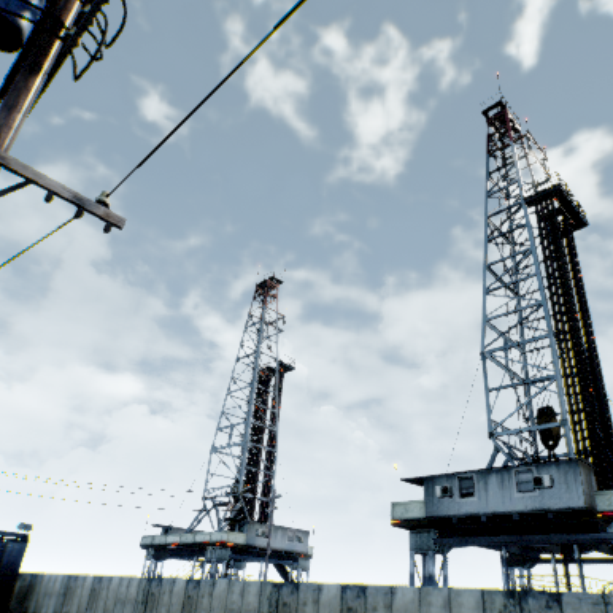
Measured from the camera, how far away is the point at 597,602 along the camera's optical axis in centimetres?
1330

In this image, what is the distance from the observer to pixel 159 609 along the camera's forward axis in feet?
89.5

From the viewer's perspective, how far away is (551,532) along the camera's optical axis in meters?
20.0

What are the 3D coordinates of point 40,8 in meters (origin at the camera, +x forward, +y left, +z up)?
(5.44, 2.65, 2.97)

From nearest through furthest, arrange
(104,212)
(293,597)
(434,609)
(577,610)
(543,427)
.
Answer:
(104,212) < (577,610) < (434,609) < (293,597) < (543,427)

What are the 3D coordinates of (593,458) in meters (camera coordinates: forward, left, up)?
(22.67, -13.48, -7.17)

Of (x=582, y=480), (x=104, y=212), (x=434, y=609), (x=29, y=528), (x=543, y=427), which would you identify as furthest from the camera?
(x=29, y=528)

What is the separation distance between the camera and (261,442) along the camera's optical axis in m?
48.9

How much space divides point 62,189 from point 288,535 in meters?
43.6

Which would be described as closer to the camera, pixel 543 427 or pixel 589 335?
pixel 543 427

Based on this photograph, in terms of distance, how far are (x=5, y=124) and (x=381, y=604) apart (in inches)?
749

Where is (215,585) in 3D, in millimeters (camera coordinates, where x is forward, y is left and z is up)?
(24891, 4431, -13935)

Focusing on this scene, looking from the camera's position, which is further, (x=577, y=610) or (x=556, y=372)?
(x=556, y=372)

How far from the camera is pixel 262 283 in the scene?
197 ft

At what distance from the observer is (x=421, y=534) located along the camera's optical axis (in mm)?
23304

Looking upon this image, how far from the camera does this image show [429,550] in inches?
893

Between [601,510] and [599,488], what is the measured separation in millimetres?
4357

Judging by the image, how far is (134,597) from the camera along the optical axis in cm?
2943

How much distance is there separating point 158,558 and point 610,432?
39.0 m

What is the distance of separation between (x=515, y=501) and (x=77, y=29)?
20.7 metres

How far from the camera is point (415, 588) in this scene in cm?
1730

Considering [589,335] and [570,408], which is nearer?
[570,408]

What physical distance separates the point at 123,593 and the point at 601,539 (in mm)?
26706
